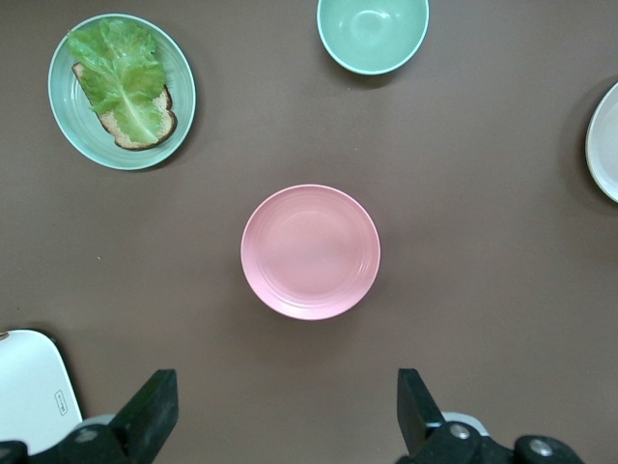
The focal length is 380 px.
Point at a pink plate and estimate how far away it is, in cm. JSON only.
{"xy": [310, 246], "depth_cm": 55.1}
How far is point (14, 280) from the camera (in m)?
0.576
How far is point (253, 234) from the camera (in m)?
0.537
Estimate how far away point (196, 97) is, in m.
0.521
